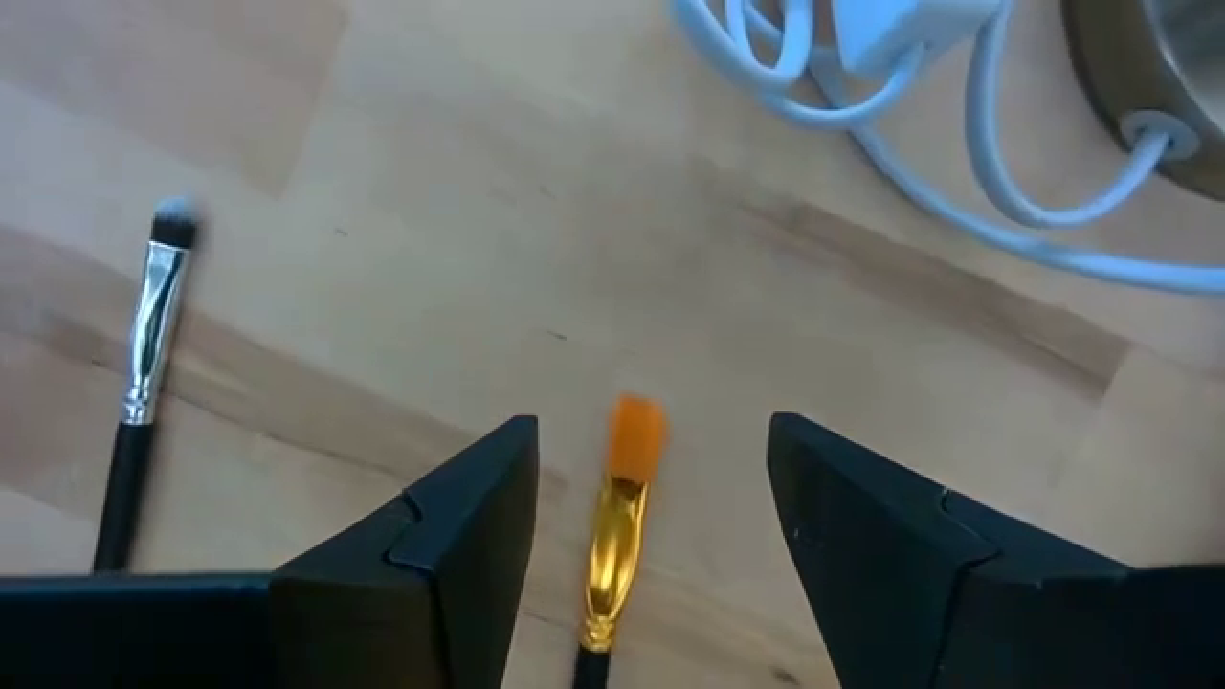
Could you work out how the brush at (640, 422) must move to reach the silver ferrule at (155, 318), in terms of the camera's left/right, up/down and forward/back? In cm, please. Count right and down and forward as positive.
-11.0, -2.3, 0.2
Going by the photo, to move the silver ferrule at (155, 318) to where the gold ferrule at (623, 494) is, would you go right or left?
right
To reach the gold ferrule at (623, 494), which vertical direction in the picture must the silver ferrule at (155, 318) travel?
down
